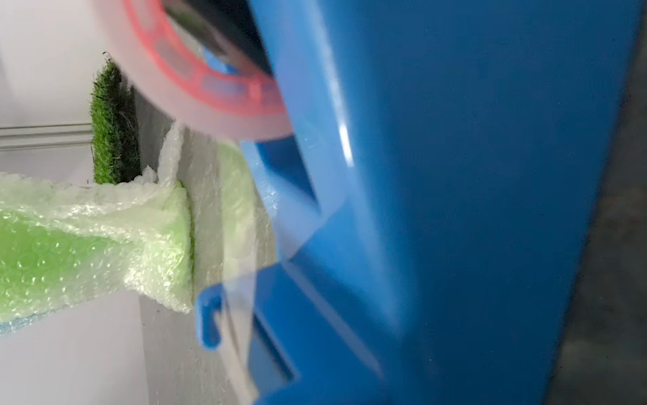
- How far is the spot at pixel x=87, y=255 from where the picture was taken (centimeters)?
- About 28.8cm.
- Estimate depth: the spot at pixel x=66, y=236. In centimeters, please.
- About 27.5cm.
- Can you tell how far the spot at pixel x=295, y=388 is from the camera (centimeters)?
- About 6.6cm.
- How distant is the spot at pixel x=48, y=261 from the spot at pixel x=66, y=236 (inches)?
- About 0.7in.
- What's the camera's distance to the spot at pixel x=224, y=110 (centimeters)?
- About 6.0cm.
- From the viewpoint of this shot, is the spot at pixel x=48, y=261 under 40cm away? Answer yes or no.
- Yes.
